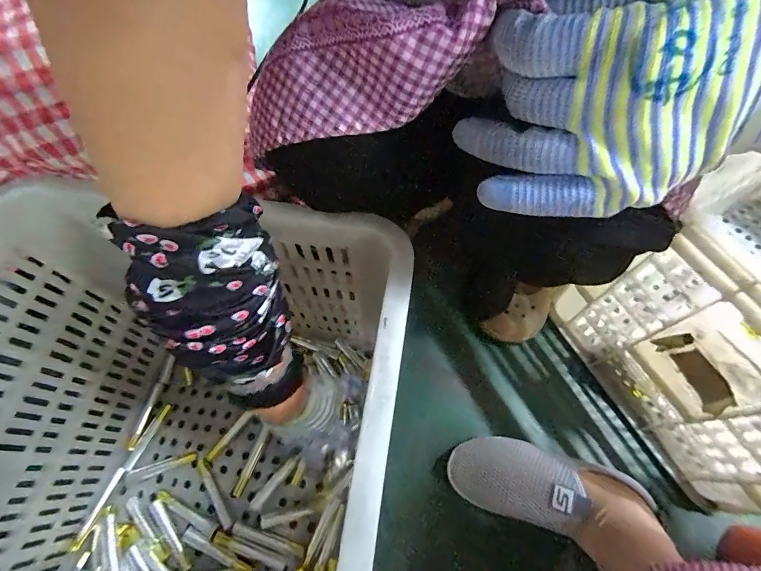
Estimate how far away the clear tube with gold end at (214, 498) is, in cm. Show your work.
Edge pixels: (199, 458), (229, 529)
Actual span ≈ 9.4 cm
Span in the image = √((229 − 199)² + (529 − 458)²) = 77 px
Focal length ≈ 360 px
Depth = focal length × actual span / span in the image = 360 × 9.4 / 77 = 43.9 cm
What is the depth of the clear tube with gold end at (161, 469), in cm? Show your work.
Edge pixels: (125, 480), (198, 455)
Actual span ≈ 9.9 cm
Span in the image = √((198 − 125)² + (480 − 455)²) = 77 px
Depth = focal length × actual span / span in the image = 360 × 9.9 / 77 = 46.3 cm
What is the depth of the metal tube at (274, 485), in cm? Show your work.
Edge pixels: (296, 456), (250, 511)
Actual span ≈ 8.9 cm
Span in the image = √((296 − 250)² + (511 − 456)²) = 72 px
Depth = focal length × actual span / span in the image = 360 × 8.9 / 72 = 44.5 cm
